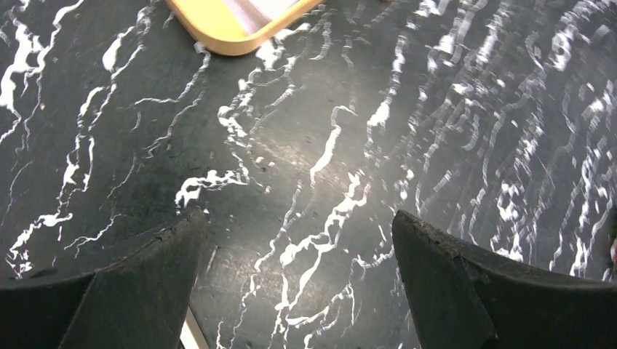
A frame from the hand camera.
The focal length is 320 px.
For this image, determine the depth of the spot at (300, 91). Report lengths in centimetres. Roughly is fine.
About 29 cm.
What depth does the camera see the spot at (34, 114) at, in centimetres? Roughly is fine.
About 24 cm.
Please report the distance between the lens and the spot at (78, 329). Report lengths in centimetres. Roughly is fine.
About 7 cm.
distance from camera to the spot at (206, 327), in centimetres? Roughly is fine.
About 28 cm.
Estimate the distance between the camera and the spot at (265, 315). Report lengths in centimetres. Roughly is fine.
About 29 cm.
Estimate the extra distance from the camera to the spot at (221, 185) compared with the spot at (466, 299). Report lengths in centimetres. Roughly is fine.
About 19 cm.
Quick check: how far is the spot at (34, 114) from the spot at (221, 185), in centimetres? Roughly is fine.
About 15 cm.
